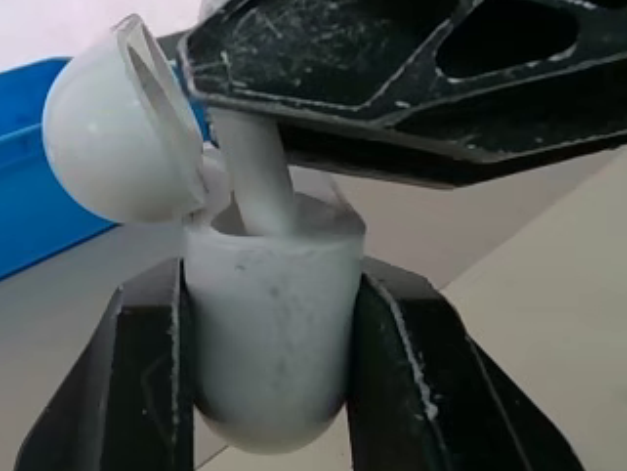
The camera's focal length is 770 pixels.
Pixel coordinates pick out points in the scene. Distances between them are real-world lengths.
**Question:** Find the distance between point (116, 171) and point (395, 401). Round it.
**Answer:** 3 centimetres.

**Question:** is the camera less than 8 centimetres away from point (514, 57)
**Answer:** Yes.

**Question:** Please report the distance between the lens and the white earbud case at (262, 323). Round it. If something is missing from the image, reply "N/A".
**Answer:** 8 centimetres.

